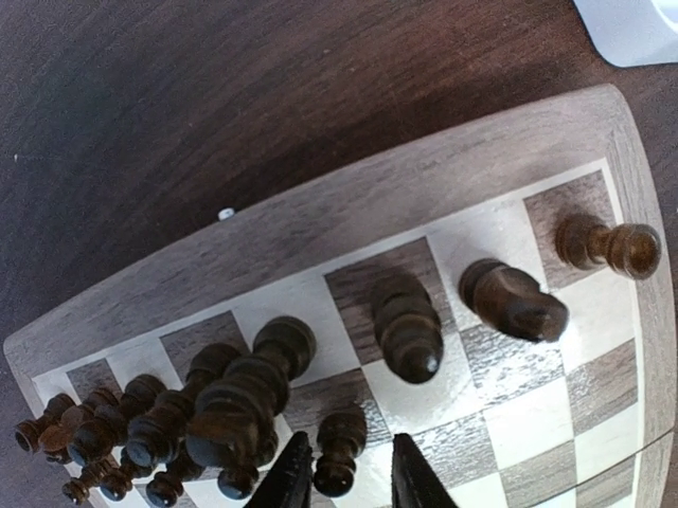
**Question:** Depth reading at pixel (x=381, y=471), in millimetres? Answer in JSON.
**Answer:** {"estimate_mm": 109}

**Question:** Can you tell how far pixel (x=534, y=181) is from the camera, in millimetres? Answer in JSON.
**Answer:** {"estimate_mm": 92}

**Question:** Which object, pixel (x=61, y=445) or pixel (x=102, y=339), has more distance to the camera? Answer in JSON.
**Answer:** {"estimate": "pixel (x=102, y=339)"}

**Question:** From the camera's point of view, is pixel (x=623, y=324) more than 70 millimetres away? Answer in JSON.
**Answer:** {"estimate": true}

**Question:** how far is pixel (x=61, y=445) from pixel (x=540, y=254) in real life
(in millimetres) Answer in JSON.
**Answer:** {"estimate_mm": 165}

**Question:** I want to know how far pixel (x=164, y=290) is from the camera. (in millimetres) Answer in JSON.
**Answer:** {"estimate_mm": 105}

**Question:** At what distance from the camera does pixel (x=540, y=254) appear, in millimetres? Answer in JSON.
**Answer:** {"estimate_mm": 95}

